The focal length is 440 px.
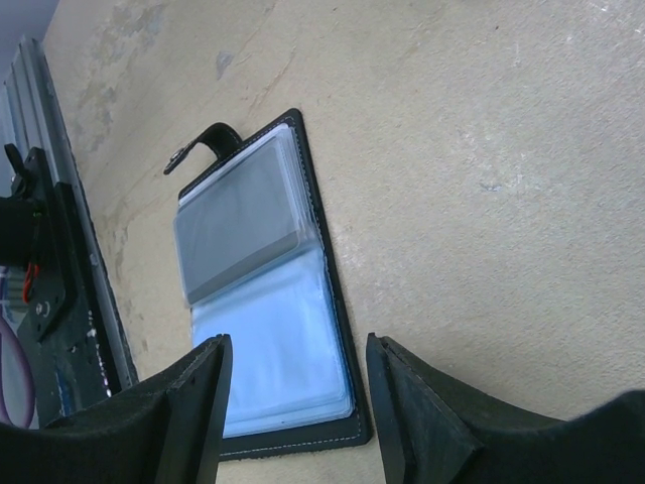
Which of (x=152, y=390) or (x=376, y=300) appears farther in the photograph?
(x=376, y=300)

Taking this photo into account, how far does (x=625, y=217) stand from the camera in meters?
0.132

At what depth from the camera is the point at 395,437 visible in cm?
11.0

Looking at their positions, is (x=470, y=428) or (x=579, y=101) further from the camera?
(x=579, y=101)

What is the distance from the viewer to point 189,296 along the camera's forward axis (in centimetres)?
23.9

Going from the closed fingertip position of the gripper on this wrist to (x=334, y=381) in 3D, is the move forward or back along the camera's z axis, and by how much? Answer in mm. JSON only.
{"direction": "forward", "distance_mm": 31}

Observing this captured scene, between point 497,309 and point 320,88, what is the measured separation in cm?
13.2

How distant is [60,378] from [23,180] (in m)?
0.206

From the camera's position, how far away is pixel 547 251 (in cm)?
14.3

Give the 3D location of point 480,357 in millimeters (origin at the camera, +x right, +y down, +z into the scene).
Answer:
(54, 40, 152)

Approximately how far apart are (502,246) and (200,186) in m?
0.173

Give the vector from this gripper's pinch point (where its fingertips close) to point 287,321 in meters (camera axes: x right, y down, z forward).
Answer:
(-0.008, 0.008, 0.050)

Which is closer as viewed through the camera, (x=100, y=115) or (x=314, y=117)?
(x=314, y=117)

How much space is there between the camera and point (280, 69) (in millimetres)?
234

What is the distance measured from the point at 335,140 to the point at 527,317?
0.367 ft

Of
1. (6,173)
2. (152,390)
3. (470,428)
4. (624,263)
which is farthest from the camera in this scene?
(6,173)

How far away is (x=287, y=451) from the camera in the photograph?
0.192m

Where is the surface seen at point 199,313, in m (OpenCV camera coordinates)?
(-0.069, 0.039, 0.239)

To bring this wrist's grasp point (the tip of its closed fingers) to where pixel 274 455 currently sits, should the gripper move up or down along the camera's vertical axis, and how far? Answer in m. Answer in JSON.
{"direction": "down", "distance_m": 0.069}

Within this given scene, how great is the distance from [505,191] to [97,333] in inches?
11.80

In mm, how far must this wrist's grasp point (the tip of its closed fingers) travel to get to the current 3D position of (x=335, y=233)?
61

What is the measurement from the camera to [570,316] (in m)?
0.137

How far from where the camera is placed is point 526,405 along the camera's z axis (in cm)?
14.1

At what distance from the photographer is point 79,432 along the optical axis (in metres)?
0.052

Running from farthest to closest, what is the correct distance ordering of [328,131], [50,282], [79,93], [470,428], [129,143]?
[79,93]
[50,282]
[129,143]
[328,131]
[470,428]

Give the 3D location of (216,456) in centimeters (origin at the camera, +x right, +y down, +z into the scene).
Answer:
(-3.0, 5.9, 11.9)

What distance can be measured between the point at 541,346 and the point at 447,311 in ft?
0.106
